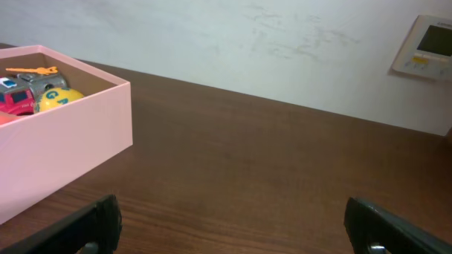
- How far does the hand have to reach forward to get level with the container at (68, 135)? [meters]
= 0.158
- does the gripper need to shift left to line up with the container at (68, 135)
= yep
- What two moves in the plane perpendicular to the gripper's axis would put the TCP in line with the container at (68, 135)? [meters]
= 0.185 left, then 0.054 down
